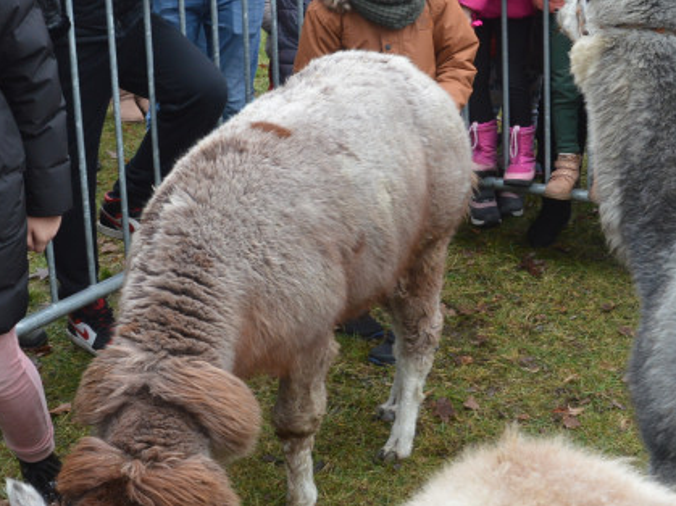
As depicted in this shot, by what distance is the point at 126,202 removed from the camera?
17.0 ft

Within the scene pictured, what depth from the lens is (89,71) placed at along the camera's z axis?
486cm

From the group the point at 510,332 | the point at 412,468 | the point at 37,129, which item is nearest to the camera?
the point at 37,129

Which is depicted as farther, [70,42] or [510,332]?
[510,332]

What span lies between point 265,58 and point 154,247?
5.67 m

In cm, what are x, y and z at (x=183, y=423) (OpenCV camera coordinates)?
(-41, 45, 310)

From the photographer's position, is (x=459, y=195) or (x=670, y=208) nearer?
(x=670, y=208)

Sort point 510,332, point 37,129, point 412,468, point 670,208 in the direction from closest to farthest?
point 670,208, point 37,129, point 412,468, point 510,332

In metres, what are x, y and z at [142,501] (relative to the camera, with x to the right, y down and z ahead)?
(-0.49, 0.62, 2.93)

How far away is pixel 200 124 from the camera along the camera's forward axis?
505 cm

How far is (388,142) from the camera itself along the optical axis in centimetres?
408

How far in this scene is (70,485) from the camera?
2.97 metres

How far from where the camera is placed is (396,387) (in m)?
4.70

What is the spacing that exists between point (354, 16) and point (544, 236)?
1.96 m

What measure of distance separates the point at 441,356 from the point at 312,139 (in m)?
1.80

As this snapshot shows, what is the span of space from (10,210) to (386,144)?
1.33 m

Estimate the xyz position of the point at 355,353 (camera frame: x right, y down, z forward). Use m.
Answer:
(0.08, 0.46, 5.43)

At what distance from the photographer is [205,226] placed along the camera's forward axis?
341cm

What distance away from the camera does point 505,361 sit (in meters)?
5.28

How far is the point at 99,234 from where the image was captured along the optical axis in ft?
21.5

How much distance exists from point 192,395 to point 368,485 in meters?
1.42

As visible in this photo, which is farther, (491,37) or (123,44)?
(491,37)

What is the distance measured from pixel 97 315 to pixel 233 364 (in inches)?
81.4
